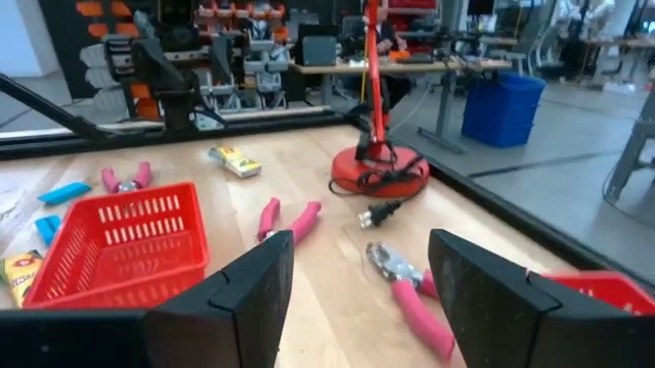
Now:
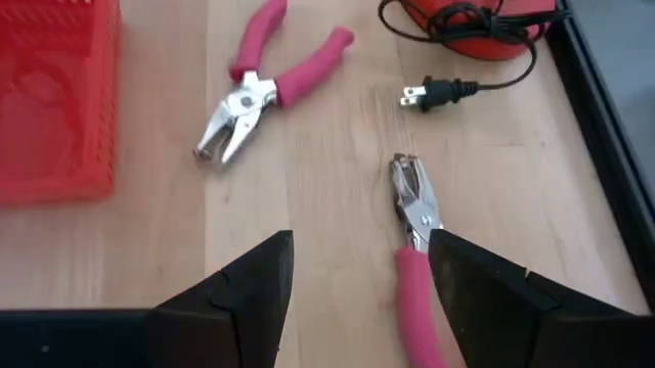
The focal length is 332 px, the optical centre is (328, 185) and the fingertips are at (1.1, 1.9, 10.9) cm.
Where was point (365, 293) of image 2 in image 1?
[381, 323]
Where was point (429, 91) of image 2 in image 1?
[373, 212]
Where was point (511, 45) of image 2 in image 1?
[409, 182]
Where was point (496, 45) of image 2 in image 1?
[401, 185]
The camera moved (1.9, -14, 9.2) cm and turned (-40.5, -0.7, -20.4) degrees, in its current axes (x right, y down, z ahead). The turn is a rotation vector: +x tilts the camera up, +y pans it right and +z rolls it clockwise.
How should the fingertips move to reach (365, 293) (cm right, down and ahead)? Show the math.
In image 1: (381, 323)
Lens distortion: small
Without the rotation = (381, 323) rotated by (40.5, 0.7, 20.4) degrees = (375, 93)
Disparity in y = 93 - 293 = -200 px
Pixels from centre = 93 - 185 = -92 px
Depth = (focal length * move down - pixels from centre * move ahead) / disparity = (332 * (-14) - (-92) * 9.2) / (-200) = (-4648 - (-846.4)) / (-200) = -3801.6 / (-200) = 19.0 cm
Right of the camera = (x - centre x) * depth / focal length = (365 - 328) * 19.0 / 332 = 2.1 cm
Down from the camera = (y - centre y) * depth / focal length = (293 - 185) * 19.0 / 332 = 6.2 cm
Offset = (right, down, depth) - fingertips = (2.1, 6.2, 19.0) - (1.1, 1.9, 10.9) = (1.0, 4.3, 8.1) cm
Would the fingertips close on that exact spot? no
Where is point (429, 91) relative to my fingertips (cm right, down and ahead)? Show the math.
In image 1: (373, 212)
Lens distortion: small
Without the rotation = (373, 212) rotated by (40.5, 0.7, 20.4) degrees = (421, -28)
Disparity in y = -28 - 91 = -119 px
Pixels from centre = -28 - 185 = -213 px
Depth = (focal length * move down - pixels from centre * move ahead) / disparity = (332 * (-14) - (-213) * 9.2) / (-119) = (-4648 - (-1959.6)) / (-119) = -2688.4 / (-119) = 22.6 cm
Right of the camera = (x - centre x) * depth / focal length = (429 - 328) * 22.6 / 332 = 6.9 cm
Down from the camera = (y - centre y) * depth / focal length = (91 - 185) * 22.6 / 332 = -6.4 cm
Offset = (right, down, depth) - fingertips = (6.9, -6.4, 22.6) - (1.1, 1.9, 10.9) = (5.8, -8.3, 11.7) cm
Would the fingertips close on that exact spot? no
